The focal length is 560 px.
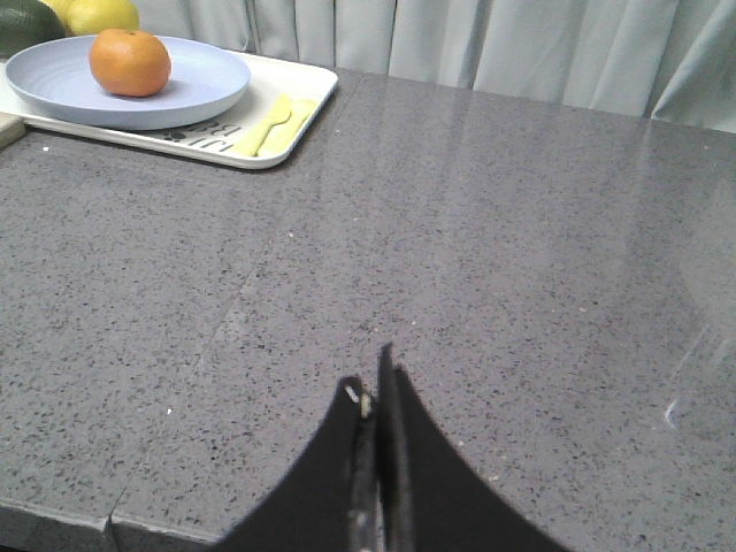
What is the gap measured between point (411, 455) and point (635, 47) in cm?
72.3

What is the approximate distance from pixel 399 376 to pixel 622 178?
525 millimetres

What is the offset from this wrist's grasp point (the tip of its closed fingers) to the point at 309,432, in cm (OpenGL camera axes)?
(-3.0, -5.3, -16.6)

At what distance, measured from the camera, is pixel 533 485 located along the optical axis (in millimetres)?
273

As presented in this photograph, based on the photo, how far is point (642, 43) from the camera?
668mm

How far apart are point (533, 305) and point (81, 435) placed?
0.912 feet

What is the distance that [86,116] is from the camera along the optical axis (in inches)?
19.14

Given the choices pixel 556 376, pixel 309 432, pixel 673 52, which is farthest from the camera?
pixel 673 52

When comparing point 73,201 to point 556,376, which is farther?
point 73,201

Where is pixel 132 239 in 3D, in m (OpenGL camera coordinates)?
(-0.159, 0.016, -0.392)

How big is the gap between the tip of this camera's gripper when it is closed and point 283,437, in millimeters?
176

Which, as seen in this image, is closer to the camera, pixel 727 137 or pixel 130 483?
pixel 130 483

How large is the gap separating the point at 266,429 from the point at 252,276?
0.122 m

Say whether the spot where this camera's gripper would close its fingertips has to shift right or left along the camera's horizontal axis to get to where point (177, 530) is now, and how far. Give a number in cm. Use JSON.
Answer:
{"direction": "left", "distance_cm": 8.0}

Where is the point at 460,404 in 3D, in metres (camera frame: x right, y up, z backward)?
(0.052, -0.077, -0.308)

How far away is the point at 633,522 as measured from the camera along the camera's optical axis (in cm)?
26.3

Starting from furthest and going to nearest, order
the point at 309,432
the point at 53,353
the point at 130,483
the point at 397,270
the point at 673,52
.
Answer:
the point at 673,52 → the point at 397,270 → the point at 53,353 → the point at 309,432 → the point at 130,483

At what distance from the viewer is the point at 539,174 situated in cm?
55.2

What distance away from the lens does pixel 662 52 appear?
2.223ft

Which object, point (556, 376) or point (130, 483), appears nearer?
point (130, 483)

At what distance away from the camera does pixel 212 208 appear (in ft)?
1.427

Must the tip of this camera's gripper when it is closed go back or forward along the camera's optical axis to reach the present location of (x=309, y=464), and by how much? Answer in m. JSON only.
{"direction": "back", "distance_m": 0.036}

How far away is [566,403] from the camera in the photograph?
31.7cm

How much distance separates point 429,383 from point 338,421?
0.763 feet

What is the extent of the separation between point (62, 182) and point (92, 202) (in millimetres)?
40

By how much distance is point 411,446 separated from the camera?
0.277 feet

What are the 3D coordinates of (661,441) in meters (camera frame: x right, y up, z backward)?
(0.158, -0.095, -0.304)
